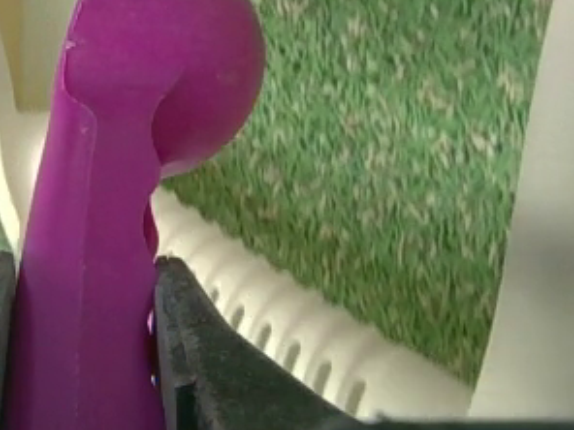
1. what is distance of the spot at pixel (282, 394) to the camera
8.7 cm.
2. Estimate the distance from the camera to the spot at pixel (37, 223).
13.3 cm.
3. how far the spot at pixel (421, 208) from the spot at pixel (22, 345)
20.9 cm.
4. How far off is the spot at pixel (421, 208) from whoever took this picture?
30.5 cm.
